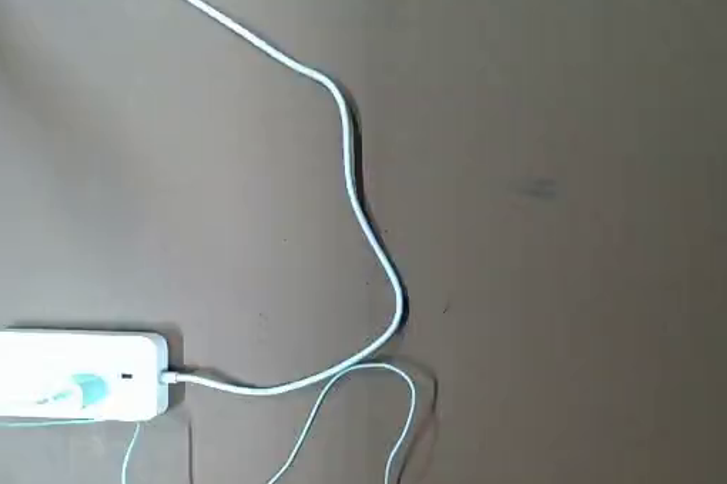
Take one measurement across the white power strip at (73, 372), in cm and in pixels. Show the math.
Physical size ≈ 9.2 cm
Endpoints: (72, 419), (74, 331)
Apparent size = sqrt((74 - 72)^2 + (419 - 331)^2) = 88 px
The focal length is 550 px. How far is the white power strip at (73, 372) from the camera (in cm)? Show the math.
Depth = focal length * physical size / apparent size = 550 * 9.2 / 88 = 57.5 cm
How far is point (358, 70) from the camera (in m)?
0.551
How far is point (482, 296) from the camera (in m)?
0.573
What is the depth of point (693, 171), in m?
0.558
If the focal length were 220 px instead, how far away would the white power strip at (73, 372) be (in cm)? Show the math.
Depth = focal length * physical size / apparent size = 220 * 9.2 / 88 = 23.0 cm
